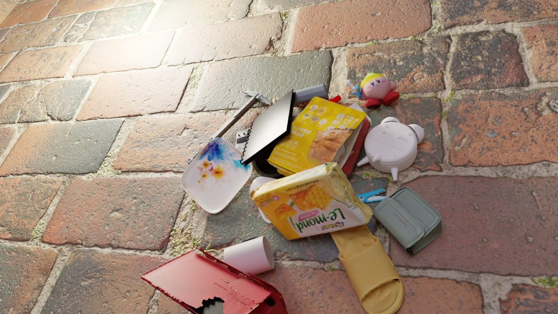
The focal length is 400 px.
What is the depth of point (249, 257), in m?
0.906
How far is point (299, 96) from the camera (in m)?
1.169
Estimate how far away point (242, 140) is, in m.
1.152
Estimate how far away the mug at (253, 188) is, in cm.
102.0
